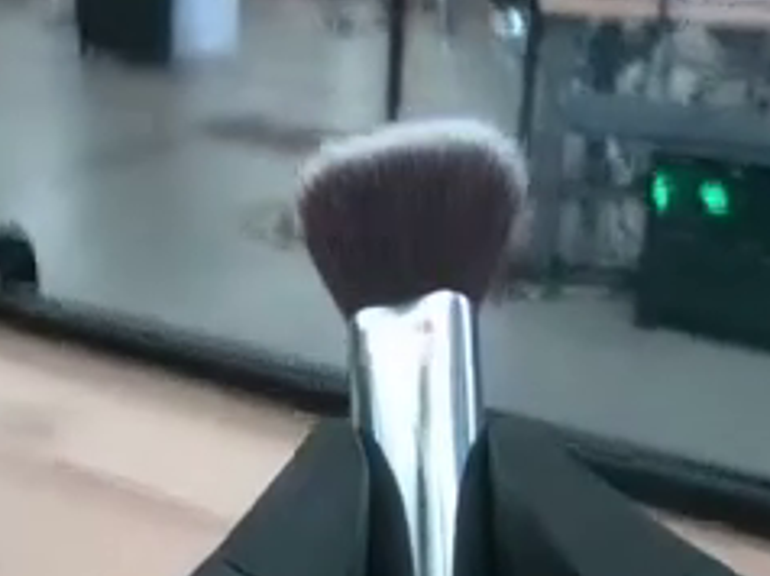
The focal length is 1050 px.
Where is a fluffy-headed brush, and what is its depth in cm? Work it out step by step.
Location: (412, 208)
Endpoints: (303, 225), (525, 203)
Size in the image = sqrt((525 - 303)^2 + (225 - 203)^2) = 223 px
Physical size ≈ 2.3 cm
Depth = focal length * physical size / size in the image = 1050 * 2.3 / 223 = 10.8 cm
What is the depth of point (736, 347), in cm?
274.0
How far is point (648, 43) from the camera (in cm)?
300.8
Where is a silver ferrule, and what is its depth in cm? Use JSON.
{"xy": [415, 454], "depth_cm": 9.7}
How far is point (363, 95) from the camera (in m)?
4.854
